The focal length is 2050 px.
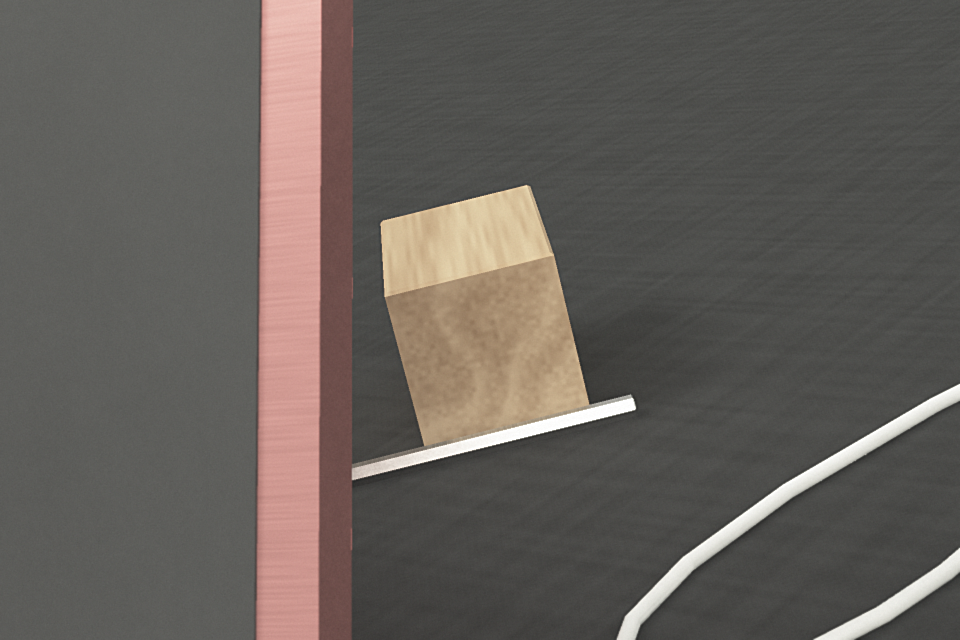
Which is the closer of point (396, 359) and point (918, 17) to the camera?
point (396, 359)

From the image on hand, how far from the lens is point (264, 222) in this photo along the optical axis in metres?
0.26

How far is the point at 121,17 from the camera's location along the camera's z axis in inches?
10.91

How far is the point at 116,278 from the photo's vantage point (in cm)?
27.2

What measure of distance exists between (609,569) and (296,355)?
0.16 meters

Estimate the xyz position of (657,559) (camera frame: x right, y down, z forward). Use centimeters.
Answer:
(3.5, 4.7, 40.1)

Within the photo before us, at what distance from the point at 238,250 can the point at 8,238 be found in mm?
38

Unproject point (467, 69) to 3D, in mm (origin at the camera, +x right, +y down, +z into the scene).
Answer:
(-5, -109, 894)

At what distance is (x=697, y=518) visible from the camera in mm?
414

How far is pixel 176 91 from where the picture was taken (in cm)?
27.1

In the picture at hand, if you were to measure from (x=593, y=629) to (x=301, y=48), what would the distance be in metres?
0.15

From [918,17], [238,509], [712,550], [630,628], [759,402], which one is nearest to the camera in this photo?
[238,509]

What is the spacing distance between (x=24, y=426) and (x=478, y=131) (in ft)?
1.69

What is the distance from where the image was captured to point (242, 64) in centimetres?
26.7

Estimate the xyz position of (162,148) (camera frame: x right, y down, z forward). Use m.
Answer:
(-0.042, -0.023, 0.271)

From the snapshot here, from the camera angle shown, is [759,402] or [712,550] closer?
[712,550]

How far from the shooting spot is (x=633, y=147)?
70.2 cm

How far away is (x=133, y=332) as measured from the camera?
270mm

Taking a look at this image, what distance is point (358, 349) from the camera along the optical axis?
1.859 feet

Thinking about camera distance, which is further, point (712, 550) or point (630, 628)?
point (712, 550)

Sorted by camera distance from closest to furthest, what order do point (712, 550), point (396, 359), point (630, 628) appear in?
point (630, 628) < point (712, 550) < point (396, 359)

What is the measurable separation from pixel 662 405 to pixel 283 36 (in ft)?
0.75

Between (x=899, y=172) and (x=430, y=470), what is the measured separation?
203 millimetres
